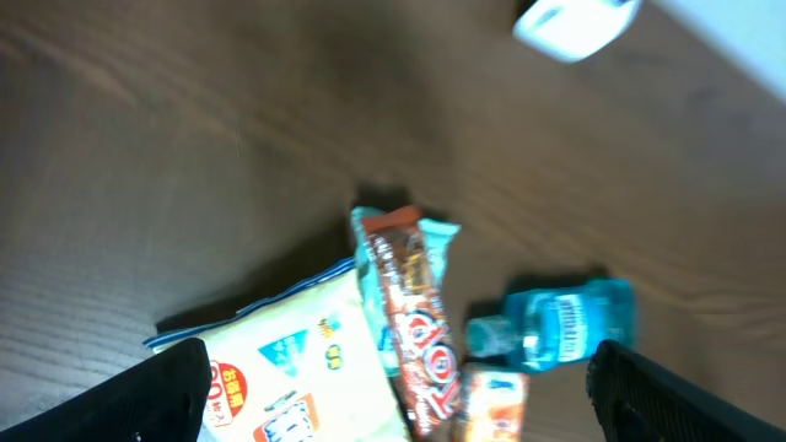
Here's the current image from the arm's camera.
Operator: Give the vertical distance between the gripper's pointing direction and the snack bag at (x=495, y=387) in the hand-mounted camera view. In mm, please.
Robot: Down: 190 millimetres.
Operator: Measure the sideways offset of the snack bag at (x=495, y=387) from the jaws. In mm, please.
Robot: Right: 81 millimetres.
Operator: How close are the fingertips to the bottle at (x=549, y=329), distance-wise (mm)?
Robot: 278 millimetres.
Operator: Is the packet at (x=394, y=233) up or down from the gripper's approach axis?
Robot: Down.
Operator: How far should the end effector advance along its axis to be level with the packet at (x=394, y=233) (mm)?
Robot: 177 millimetres.
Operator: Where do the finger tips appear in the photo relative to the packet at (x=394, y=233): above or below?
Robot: Below.
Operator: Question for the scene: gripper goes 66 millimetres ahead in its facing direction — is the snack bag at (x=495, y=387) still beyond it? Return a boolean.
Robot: True
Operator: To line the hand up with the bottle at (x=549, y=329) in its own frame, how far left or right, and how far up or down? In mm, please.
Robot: Right: 129 millimetres, down: 156 millimetres.
